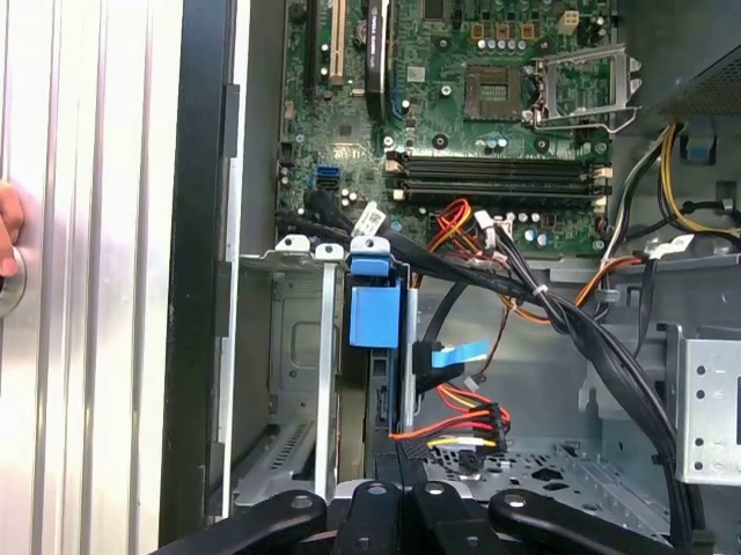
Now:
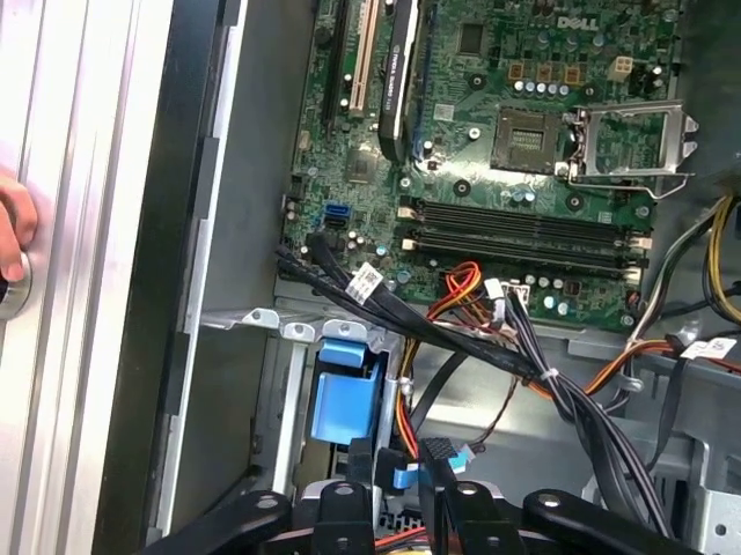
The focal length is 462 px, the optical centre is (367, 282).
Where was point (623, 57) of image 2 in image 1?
[570, 11]
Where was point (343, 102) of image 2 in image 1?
[323, 71]
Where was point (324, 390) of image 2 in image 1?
[357, 301]
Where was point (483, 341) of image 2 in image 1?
[478, 270]
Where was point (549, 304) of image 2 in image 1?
[529, 237]
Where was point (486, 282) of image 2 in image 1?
[476, 214]
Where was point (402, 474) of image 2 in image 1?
[439, 354]
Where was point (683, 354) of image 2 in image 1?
[651, 256]
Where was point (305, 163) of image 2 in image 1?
[291, 132]
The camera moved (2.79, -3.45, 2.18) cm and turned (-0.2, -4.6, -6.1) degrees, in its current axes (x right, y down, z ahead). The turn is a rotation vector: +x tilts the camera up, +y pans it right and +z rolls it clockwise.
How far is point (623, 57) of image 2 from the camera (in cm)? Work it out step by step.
Match in image 1: (570, 11)
Lens distortion: small
Without the rotation = (570, 11) rotated by (0.2, 4.6, 6.1) degrees = (646, 23)
Parallax in y = 23 - 57 = -34 px
Pixels from centre = 23 - 282 = -259 px
Depth = (focal length · move down - pixels from centre · move ahead) / parallax = (462 · (-3.45) - (-259) · 2.18) / (-34) = (-1593.9 - (-564.62)) / (-34) = -1029.28 / (-34) = 30.3 cm
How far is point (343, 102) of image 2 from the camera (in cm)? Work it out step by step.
Match in image 1: (323, 71)
Lens distortion: small
Without the rotation = (323, 71) rotated by (0.2, 4.6, 6.1) degrees = (383, 68)
Parallax in x = 383 - 343 = 40 px
Pixels from centre = 383 - 367 = 16 px
Depth = (focal length · move right - pixels from centre · move ahead) / parallax = (462 · 2.79 - 16 · 2.18) / 40 = (1288.98 - 34.88) / 40 = 1254.1 / 40 = 31.4 cm
